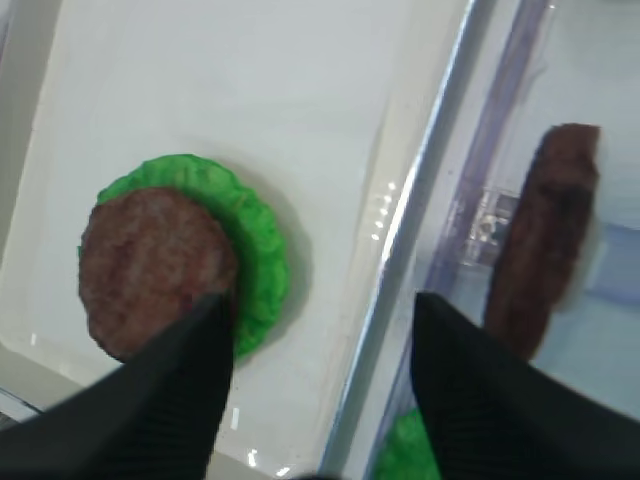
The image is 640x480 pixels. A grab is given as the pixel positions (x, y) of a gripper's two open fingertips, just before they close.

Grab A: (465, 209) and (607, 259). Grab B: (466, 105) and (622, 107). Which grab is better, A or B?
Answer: A

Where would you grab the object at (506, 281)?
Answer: [[474, 211], [600, 246]]

